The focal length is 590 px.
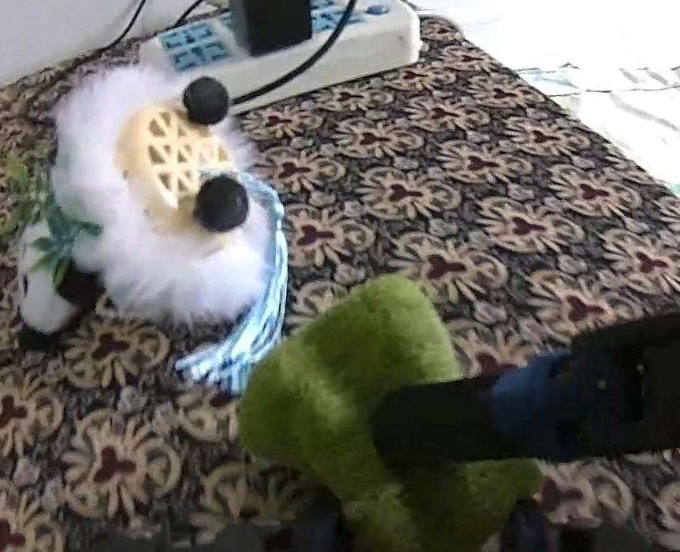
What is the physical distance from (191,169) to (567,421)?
16.1 centimetres

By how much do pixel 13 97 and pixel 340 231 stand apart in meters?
0.334

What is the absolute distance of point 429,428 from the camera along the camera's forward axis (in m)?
0.118

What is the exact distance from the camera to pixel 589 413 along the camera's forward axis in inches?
3.14

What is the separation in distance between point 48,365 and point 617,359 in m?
0.209

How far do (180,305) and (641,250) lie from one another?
0.194 metres

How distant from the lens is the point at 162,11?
46.4cm

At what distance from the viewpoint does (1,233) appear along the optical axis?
0.279 meters

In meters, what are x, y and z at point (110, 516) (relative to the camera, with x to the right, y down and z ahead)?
(-0.077, 0.074, 0.168)

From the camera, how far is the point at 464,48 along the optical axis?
390mm

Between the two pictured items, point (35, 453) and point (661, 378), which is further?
point (35, 453)

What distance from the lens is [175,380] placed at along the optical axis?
205 mm

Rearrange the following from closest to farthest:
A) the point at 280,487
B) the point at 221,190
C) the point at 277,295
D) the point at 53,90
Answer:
the point at 280,487 → the point at 221,190 → the point at 277,295 → the point at 53,90

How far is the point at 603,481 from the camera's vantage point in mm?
163

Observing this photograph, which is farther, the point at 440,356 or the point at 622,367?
the point at 440,356

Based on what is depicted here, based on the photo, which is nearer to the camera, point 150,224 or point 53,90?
point 150,224

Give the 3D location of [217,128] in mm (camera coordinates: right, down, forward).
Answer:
(-51, -60, 232)

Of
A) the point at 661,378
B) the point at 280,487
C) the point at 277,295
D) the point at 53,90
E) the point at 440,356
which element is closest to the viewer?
the point at 661,378

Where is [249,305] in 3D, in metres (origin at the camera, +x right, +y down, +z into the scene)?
(-0.034, 0.010, 0.216)

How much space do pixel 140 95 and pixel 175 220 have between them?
53mm

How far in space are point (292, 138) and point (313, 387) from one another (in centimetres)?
19.7

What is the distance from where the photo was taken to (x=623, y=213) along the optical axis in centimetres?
25.8

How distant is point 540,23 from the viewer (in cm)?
62.8
